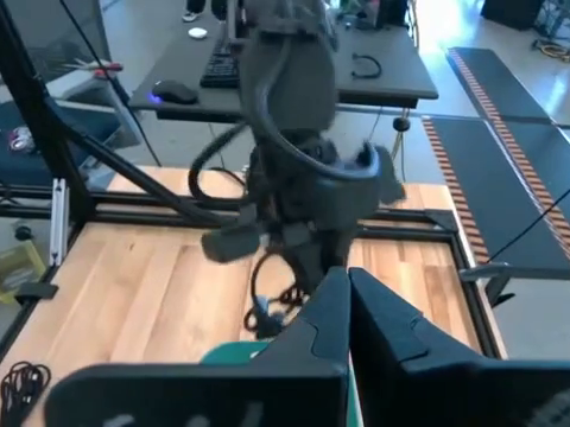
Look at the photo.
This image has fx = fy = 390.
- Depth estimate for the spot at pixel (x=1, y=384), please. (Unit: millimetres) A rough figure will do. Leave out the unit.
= 541
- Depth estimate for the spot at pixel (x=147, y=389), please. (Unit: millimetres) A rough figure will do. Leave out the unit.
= 35
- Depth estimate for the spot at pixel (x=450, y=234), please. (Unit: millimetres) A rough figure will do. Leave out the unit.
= 770
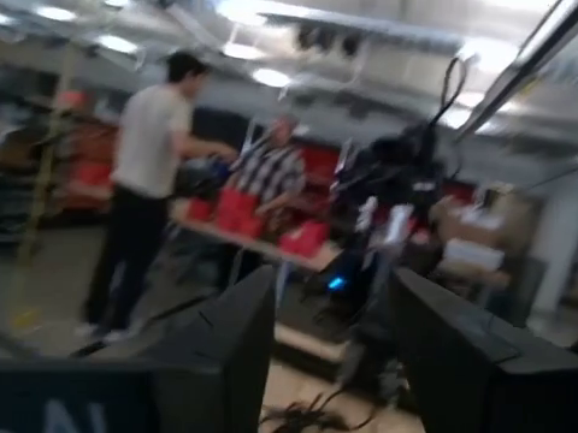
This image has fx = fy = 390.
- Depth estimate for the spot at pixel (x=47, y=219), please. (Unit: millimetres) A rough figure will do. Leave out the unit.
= 4171
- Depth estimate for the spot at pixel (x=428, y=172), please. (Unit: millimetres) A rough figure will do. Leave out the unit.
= 596
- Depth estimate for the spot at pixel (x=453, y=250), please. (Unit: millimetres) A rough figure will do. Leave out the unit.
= 2484
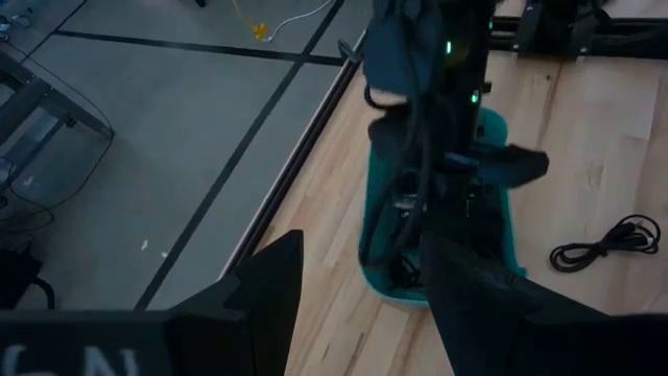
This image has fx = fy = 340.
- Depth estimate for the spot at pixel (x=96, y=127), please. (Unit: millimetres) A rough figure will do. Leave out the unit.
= 2515
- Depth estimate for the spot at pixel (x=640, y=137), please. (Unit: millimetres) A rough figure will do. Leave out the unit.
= 507
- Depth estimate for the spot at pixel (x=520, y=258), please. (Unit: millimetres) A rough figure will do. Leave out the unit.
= 476
